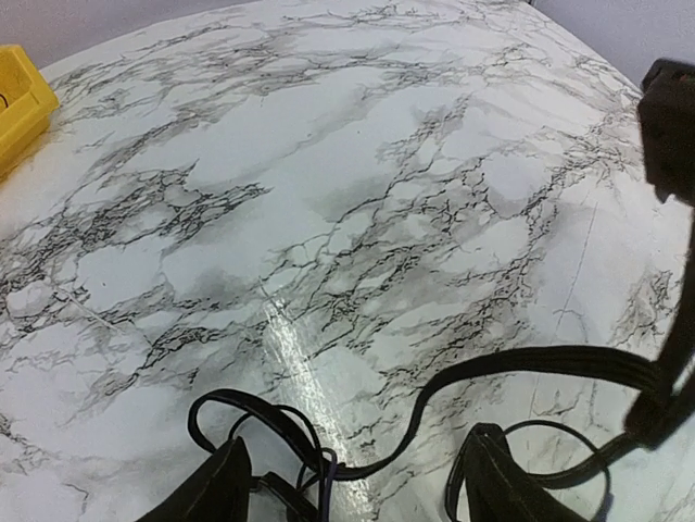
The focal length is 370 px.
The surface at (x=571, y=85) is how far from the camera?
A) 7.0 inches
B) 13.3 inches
B
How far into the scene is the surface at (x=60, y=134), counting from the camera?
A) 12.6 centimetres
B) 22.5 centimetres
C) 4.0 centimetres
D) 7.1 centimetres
B
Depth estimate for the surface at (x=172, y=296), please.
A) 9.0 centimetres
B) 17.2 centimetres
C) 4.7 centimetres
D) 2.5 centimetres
B
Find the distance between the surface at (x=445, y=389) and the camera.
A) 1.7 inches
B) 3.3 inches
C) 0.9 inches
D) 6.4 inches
D
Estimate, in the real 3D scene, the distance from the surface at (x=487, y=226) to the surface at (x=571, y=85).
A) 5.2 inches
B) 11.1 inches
B
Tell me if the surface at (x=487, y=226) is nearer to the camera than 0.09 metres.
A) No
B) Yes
A
